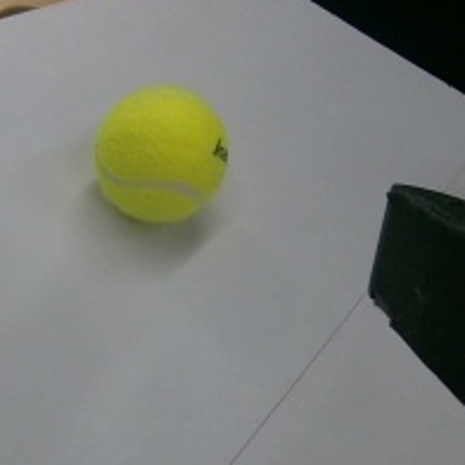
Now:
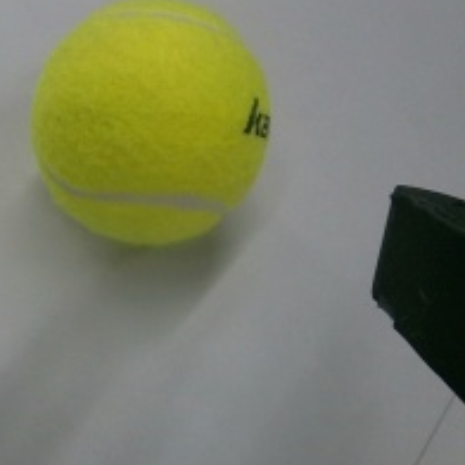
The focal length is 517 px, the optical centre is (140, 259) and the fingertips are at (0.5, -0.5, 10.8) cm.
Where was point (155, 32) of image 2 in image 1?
[170, 100]
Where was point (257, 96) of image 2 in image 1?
[220, 137]
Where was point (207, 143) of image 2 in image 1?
[194, 157]
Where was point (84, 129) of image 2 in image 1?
[130, 146]
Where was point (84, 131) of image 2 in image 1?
[130, 147]
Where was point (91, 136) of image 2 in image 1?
[134, 149]
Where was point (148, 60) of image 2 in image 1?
[165, 113]
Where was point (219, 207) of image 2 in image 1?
[199, 197]
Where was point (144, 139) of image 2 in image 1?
[162, 152]
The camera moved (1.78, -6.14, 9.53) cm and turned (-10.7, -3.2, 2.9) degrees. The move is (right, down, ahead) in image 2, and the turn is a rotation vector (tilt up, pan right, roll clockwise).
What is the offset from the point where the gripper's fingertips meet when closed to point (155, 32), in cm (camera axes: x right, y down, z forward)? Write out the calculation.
In image 1: (170, 100)
Lens distortion: small
Corrected for the turn = (170, 100) rotated by (10.7, 3.2, -2.9) degrees = (191, -17)
Shift in y = -17 - 32 = -49 px
Pixels from centre = -17 - 259 = -276 px
Depth = (focal length * move down - pixels from centre * move ahead) / shift = (517 * (-6.14) - (-276) * 9.53) / (-49) = (-3174.38 - (-2630.28)) / (-49) = -544.1 / (-49) = 11.1 cm
Right of the camera = (x - centre x) * depth / focal length = (155 - 140) * 11.1 / 517 = 0.3 cm
Down from the camera = (y - centre y) * depth / focal length = (32 - 259) * 11.1 / 517 = -4.9 cm
From the fingertips = (right, down, depth) - fingertips = (0.3, -4.9, 11.1) - (0.5, -0.5, 10.8) = (-0.2, -4.4, 0.3) cm
If I closed now, would that point be between the fingertips? no
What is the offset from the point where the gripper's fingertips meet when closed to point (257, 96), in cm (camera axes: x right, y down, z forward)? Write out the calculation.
In image 1: (220, 137)
Lens distortion: small
Corrected for the turn = (220, 137) rotated by (10.7, 3.2, -2.9) degrees = (247, 22)
Shift in y = 22 - 96 = -74 px
Pixels from centre = 22 - 259 = -237 px
Depth = (focal length * move down - pixels from centre * move ahead) / shift = (517 * (-6.14) - (-237) * 9.53) / (-74) = (-3174.38 - (-2258.61)) / (-74) = -915.77 / (-74) = 12.4 cm
Right of the camera = (x - centre x) * depth / focal length = (257 - 140) * 12.4 / 517 = 2.8 cm
Down from the camera = (y - centre y) * depth / focal length = (96 - 259) * 12.4 / 517 = -3.9 cm
From the fingertips = (right, down, depth) - fingertips = (2.8, -3.9, 12.4) - (0.5, -0.5, 10.8) = (2.3, -3.4, 1.6) cm
If I closed now, would that point be between the fingertips? no
